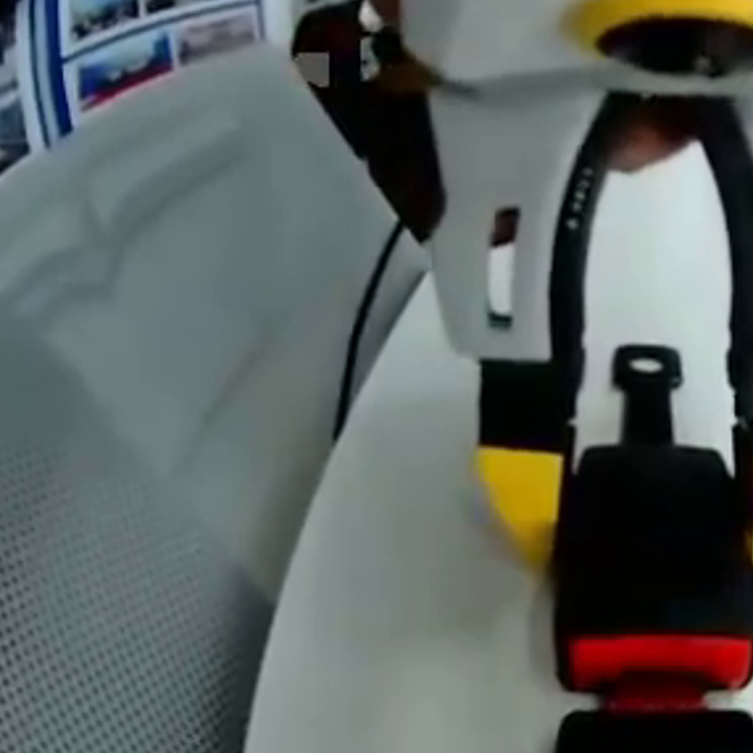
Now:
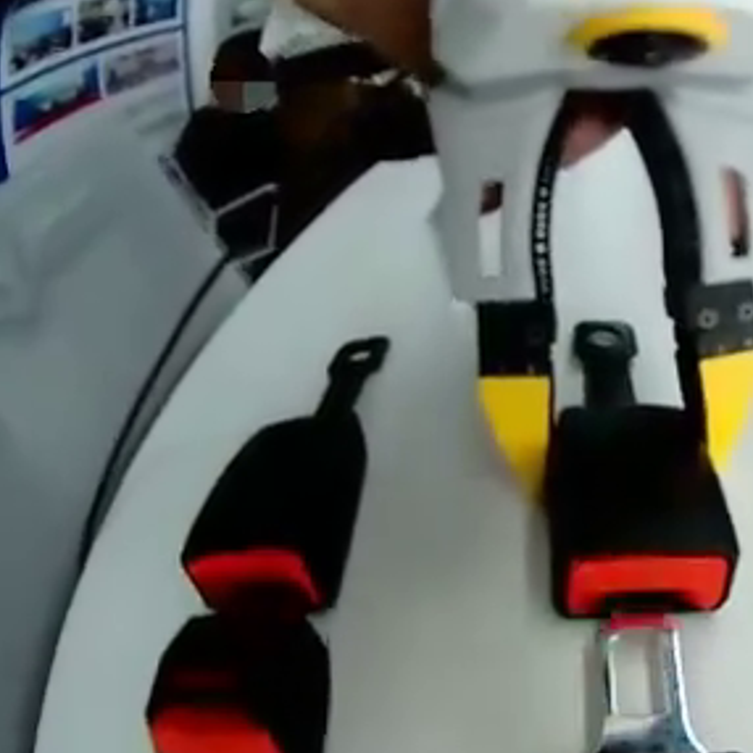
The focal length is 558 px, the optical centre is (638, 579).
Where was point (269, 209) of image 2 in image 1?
hidden
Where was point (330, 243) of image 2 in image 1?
hidden
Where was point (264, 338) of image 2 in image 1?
hidden
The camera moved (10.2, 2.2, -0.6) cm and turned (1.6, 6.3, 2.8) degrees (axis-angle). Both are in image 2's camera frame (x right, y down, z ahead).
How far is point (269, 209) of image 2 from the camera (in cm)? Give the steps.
Match in image 1: hidden, so can't triangulate
Depth by eye ~ 120.0 cm
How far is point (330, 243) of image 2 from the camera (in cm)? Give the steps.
Match in image 1: hidden, so can't triangulate
Depth by eye ~ 31.8 cm
